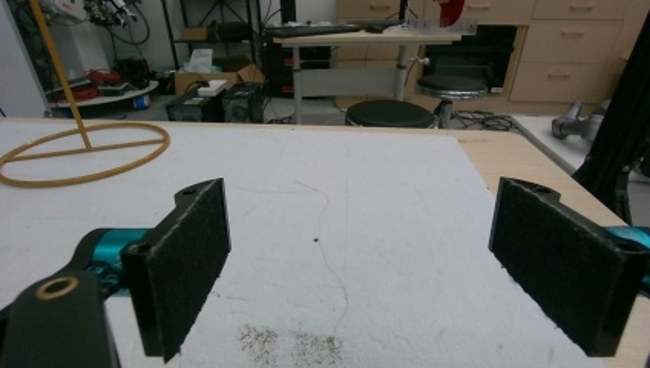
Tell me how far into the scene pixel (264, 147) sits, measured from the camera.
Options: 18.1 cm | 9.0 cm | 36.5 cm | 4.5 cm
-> 36.5 cm
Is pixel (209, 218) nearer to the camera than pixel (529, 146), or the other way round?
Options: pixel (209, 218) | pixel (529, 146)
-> pixel (209, 218)
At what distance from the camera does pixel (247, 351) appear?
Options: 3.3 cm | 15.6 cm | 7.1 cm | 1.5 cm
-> 15.6 cm
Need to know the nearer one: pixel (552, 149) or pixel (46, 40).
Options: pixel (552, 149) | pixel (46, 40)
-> pixel (46, 40)
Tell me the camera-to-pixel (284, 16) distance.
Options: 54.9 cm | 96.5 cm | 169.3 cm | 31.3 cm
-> 169.3 cm
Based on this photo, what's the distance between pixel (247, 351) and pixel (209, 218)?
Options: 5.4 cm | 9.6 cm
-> 9.6 cm
